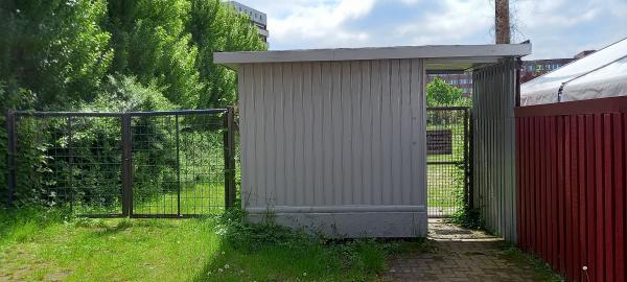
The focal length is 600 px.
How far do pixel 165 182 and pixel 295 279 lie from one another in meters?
4.51

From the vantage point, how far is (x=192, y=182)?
9375mm

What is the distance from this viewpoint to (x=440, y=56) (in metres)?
6.87

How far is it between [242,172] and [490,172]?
323 cm

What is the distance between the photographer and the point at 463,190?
29.5 ft

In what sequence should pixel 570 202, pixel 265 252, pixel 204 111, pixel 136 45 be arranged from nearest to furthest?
pixel 570 202
pixel 265 252
pixel 204 111
pixel 136 45

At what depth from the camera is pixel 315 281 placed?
565 cm

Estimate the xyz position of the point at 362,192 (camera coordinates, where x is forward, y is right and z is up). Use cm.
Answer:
(730, 59, -63)

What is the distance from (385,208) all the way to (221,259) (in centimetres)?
209

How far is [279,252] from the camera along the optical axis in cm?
659

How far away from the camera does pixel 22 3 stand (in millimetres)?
10719

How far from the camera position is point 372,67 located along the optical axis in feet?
23.6

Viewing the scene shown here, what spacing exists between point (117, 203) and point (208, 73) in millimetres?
15745

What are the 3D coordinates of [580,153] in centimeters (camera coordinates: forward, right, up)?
(507, 224, -10)

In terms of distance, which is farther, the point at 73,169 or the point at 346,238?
the point at 73,169

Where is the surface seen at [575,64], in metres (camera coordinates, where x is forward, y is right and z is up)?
(7.52, 3.26, 0.96)

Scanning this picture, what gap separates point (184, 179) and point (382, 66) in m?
4.10

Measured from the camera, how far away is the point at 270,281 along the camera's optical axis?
5664 millimetres

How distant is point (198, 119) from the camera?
34.4 feet

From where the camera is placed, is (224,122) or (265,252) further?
(224,122)

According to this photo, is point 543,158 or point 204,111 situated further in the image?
point 204,111

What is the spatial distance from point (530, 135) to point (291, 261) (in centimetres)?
286

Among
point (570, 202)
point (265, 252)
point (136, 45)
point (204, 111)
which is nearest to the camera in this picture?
point (570, 202)
